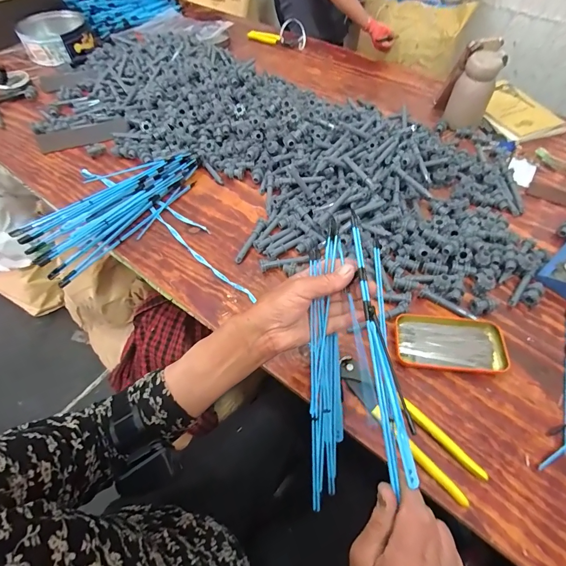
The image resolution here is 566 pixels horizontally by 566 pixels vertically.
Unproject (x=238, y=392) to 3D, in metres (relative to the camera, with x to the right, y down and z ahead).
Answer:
(-0.134, 0.329, 1.059)

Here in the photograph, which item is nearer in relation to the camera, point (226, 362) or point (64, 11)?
point (226, 362)

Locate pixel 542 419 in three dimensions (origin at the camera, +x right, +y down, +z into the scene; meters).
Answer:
(0.330, 0.174, 0.450)

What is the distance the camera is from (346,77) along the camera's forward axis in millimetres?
1016

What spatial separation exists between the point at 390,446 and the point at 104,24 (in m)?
1.55

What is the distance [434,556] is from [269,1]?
285.4 cm

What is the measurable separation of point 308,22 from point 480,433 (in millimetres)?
1982

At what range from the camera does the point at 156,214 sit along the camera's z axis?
2.199 feet

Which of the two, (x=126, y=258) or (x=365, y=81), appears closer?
(x=126, y=258)

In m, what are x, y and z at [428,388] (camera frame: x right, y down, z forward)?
(0.197, 0.142, 0.477)

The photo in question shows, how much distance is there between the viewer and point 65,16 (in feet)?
3.86

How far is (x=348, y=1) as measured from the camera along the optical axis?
1465 mm

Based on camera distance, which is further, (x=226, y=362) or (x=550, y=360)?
(x=550, y=360)

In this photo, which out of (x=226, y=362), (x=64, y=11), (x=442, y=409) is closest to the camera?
(x=226, y=362)

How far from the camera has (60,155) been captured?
31.66 inches

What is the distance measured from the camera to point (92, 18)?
46.65 inches

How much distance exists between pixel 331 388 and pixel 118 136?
732 millimetres

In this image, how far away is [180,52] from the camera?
36.28 inches

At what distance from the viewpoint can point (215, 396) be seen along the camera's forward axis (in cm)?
38.4

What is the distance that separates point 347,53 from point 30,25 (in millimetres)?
1045

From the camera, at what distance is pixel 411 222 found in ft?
1.97

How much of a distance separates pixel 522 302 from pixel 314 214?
36.2 cm

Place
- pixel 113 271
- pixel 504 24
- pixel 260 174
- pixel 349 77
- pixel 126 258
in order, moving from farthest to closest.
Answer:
pixel 504 24 → pixel 349 77 → pixel 113 271 → pixel 260 174 → pixel 126 258
